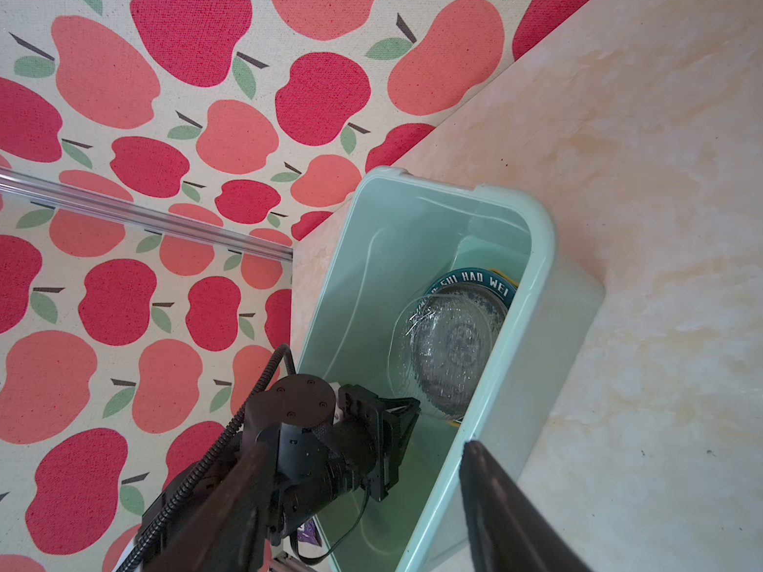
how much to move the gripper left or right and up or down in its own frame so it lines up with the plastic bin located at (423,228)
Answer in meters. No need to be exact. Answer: Move the gripper 0.09 meters to the right and 0.07 meters down.
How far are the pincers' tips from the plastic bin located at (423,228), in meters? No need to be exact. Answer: Distance is 0.38 meters.
